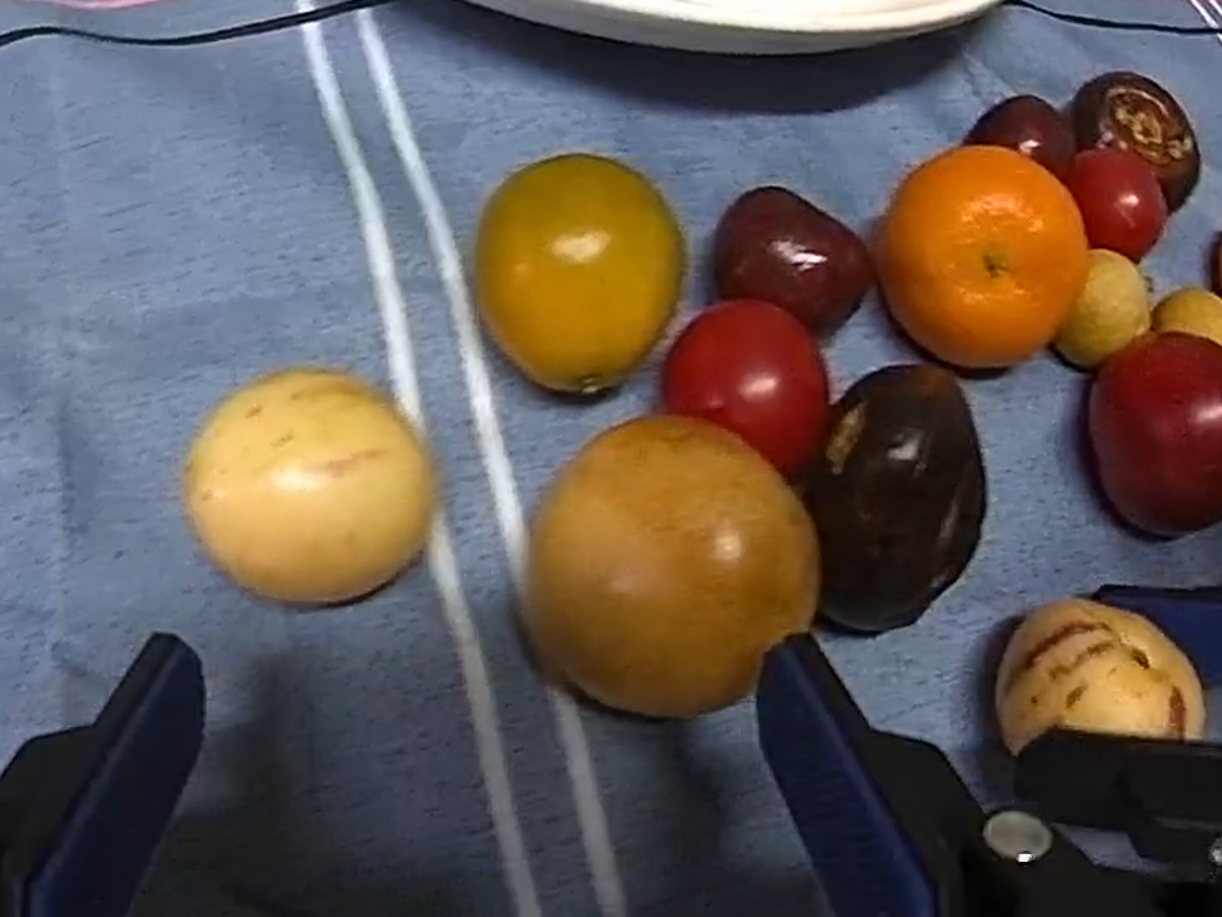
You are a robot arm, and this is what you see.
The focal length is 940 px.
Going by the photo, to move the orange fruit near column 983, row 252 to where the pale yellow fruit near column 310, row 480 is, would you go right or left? Left.
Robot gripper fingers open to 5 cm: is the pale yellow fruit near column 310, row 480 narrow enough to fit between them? Yes.
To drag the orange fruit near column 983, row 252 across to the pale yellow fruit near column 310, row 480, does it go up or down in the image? Down.
